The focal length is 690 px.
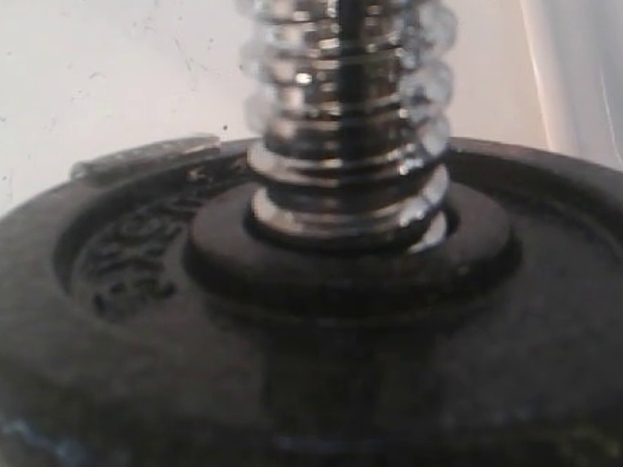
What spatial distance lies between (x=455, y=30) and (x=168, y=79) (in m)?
0.078

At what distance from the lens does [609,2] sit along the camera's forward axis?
17.2 cm

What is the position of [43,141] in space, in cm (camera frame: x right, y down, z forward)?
(-7.4, -2.6, 19.6)

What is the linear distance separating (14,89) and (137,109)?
0.035 m

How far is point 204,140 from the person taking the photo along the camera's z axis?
18.7cm

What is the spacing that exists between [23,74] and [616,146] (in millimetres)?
160

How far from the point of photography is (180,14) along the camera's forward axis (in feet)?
0.604

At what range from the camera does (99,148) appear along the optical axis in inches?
7.64

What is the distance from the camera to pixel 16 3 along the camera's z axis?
191 millimetres

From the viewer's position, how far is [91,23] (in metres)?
0.188

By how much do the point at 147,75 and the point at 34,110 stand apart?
34mm

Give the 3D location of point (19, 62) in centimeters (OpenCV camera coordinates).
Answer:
(-8.0, -4.7, 19.3)

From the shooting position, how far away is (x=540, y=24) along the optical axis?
0.576ft

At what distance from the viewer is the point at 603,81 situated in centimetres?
17.4

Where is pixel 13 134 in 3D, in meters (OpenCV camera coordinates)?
(-0.083, -0.028, 0.197)

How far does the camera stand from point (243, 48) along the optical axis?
18.2 cm

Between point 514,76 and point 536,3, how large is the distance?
19 mm
